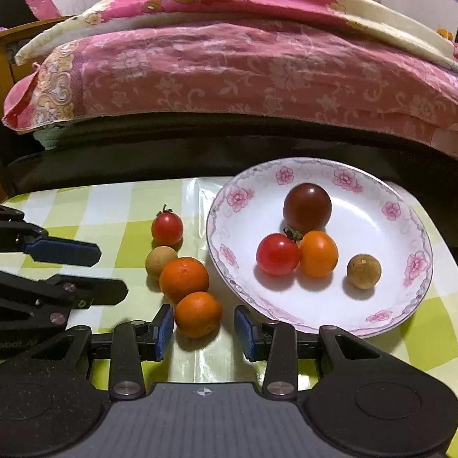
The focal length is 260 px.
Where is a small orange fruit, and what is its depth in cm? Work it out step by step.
Pixel: (198, 314)
Edges: (179, 330), (217, 299)
Apparent size = √((217 - 179)² + (330 - 299)²) = 49 px
True size ≈ 3.1 cm
Depth = focal length · true size / apparent size = 260 · 3.1 / 49 = 16.4 cm
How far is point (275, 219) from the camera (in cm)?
22.3
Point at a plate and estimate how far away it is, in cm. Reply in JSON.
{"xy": [392, 317], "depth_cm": 12.7}
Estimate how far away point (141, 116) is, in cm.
26.2
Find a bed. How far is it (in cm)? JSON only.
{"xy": [239, 69], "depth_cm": 21.0}
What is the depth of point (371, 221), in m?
0.206
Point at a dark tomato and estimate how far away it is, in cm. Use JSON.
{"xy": [307, 206], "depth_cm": 19.0}
